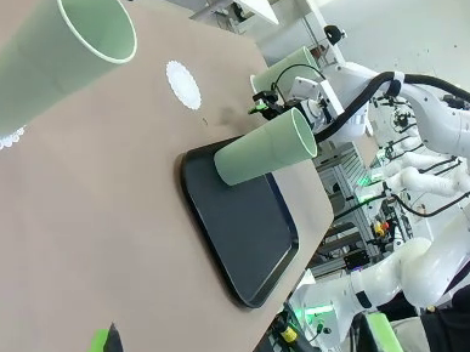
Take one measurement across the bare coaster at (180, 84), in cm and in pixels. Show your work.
Actual size ≈ 9.8 cm
Opposite edges: (171, 60), (195, 109)
Apparent size = √((195 − 171)² + (109 − 60)²) = 55 px
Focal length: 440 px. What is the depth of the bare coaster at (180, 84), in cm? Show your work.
Distance = focal length × actual size / apparent size = 440 × 9.8 / 55 = 78.4 cm
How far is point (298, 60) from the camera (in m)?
1.027
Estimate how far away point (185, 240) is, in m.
0.587
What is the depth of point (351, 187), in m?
2.786
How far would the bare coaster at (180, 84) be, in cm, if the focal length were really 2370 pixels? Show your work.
Distance = focal length × actual size / apparent size = 2370 × 9.8 / 55 = 422.3 cm
